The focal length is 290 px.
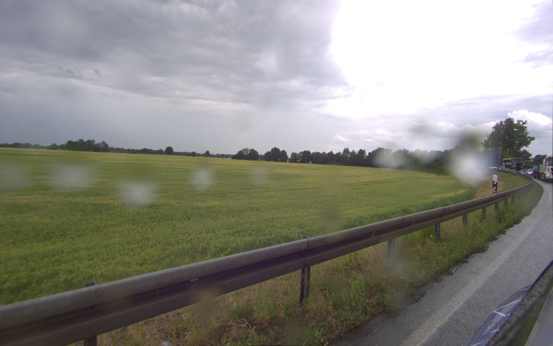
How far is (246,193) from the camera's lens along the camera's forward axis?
73.0 ft

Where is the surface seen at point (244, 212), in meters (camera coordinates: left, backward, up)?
(1.40, -14.19, -2.04)

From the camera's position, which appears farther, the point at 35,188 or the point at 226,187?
the point at 226,187

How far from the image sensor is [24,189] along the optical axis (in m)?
18.5

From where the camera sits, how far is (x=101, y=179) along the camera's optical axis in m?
28.1

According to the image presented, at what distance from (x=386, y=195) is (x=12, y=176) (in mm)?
34366

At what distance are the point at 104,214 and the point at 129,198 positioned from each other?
4995mm

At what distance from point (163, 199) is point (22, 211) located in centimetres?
636

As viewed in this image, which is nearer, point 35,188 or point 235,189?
point 35,188

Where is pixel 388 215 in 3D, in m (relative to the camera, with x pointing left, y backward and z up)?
(-5.53, -13.68, -2.11)

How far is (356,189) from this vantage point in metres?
30.2

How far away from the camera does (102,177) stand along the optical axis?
3006 centimetres

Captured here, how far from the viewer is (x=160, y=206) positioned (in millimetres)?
14511

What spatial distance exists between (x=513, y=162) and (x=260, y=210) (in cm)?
8989

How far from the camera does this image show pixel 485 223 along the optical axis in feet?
24.1

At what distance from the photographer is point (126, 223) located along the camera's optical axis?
10705 mm

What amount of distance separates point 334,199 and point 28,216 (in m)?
17.1

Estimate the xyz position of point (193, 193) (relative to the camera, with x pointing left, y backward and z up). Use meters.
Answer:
(5.70, -20.63, -1.65)

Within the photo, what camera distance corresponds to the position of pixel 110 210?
12.7m

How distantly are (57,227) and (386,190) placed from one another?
28684 millimetres

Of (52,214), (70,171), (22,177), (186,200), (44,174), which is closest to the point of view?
(52,214)

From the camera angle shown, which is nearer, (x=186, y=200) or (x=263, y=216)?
(x=263, y=216)

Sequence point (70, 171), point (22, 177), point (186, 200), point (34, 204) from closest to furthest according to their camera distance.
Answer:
1. point (34, 204)
2. point (186, 200)
3. point (22, 177)
4. point (70, 171)
